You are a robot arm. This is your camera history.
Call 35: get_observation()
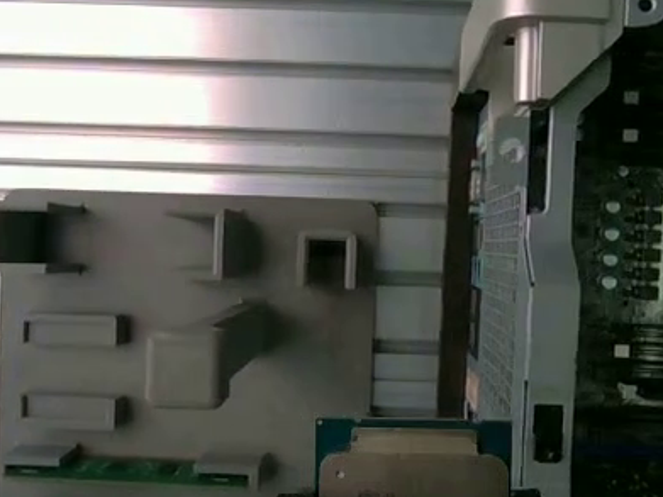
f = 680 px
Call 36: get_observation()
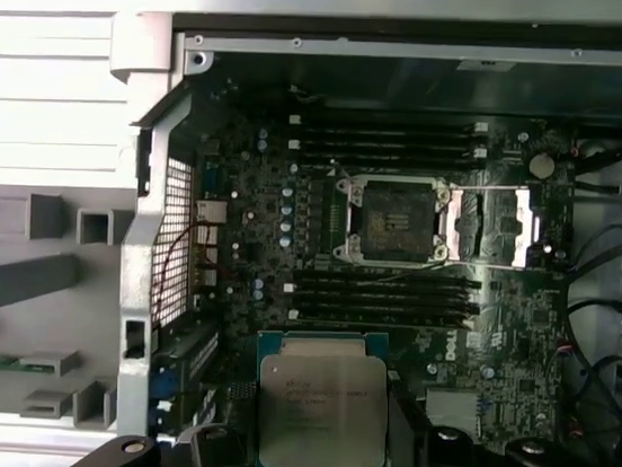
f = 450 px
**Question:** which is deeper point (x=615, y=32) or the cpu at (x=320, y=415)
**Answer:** point (x=615, y=32)

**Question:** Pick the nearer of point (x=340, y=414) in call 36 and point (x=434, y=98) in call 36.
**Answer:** point (x=340, y=414) in call 36

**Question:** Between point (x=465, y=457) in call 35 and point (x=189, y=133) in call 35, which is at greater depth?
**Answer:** point (x=189, y=133) in call 35

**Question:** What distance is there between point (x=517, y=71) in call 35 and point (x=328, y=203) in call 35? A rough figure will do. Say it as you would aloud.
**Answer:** eighteen centimetres

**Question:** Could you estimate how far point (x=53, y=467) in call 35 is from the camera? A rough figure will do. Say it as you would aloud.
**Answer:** thirty-eight centimetres

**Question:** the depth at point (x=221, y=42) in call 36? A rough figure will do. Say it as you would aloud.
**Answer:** twenty-two centimetres

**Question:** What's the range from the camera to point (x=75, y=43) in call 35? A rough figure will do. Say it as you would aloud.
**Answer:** forty-one centimetres

